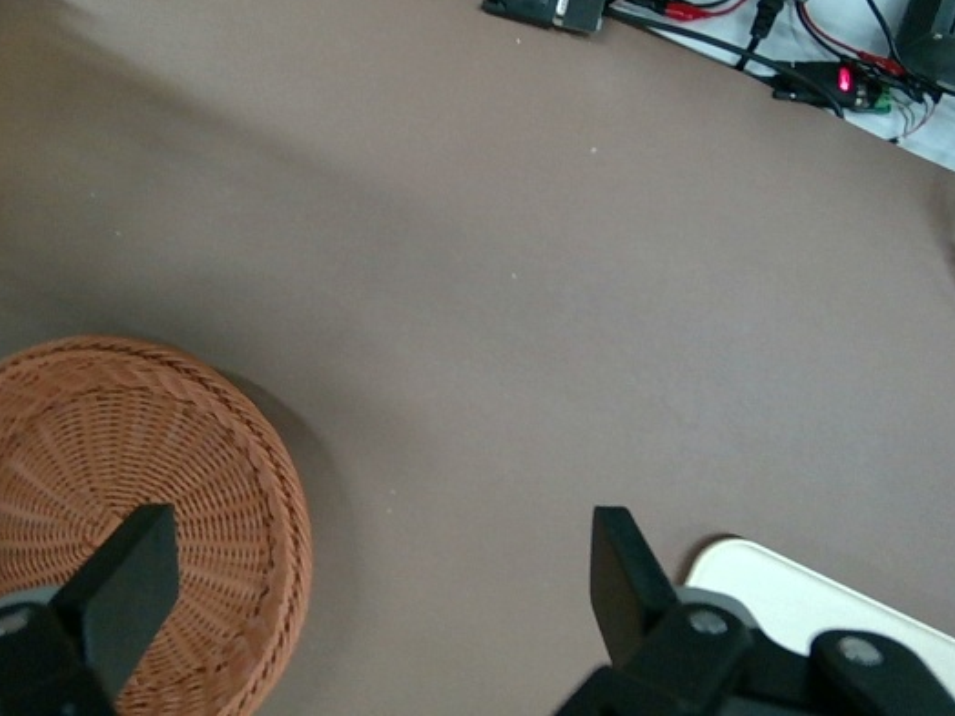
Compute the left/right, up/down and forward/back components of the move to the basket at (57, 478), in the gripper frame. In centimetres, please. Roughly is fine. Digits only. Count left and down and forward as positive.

[26, 14, 33]

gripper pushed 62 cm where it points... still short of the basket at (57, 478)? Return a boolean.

False

